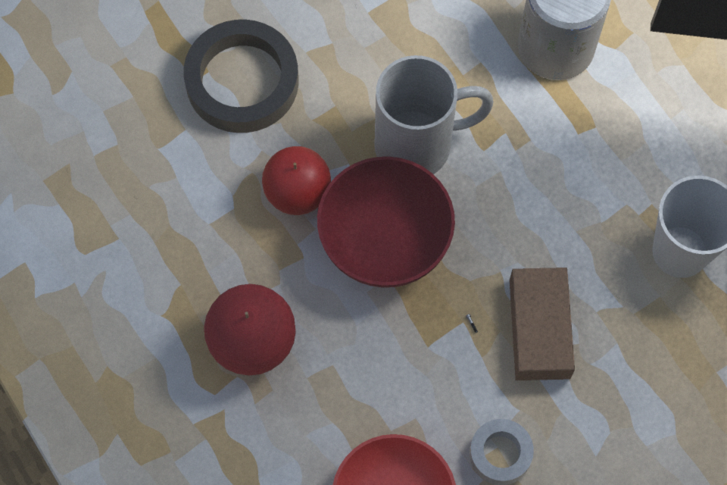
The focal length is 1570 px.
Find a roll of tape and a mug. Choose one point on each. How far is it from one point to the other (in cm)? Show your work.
Roll of tape: pixel (235, 38), depth ≈ 148.4 cm
Mug: pixel (421, 104), depth ≈ 145.4 cm
Offset across the image ≈ 18.7 cm
Depth offset = 148.4 - 145.4 = 3.0 cm
Distance = √(offset across the image² + depth offset²) = √(18.7² + 3.0²) = 18.9 cm
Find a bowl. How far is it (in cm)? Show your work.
Position in the image: (385, 221)
Edges: (338, 174), (433, 268)
Span in pixels = √((433 - 338)² + (268 - 174)²) = 134 px
Real span ≈ 12.0 cm
Distance from the camera = focal length · real span / span in pixels = 1570 · 12.0 / 134 = 140.6 cm
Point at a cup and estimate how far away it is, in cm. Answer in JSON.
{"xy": [691, 226], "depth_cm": 142.6}
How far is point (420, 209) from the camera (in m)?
1.429
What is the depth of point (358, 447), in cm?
133.6
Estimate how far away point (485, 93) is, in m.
1.384
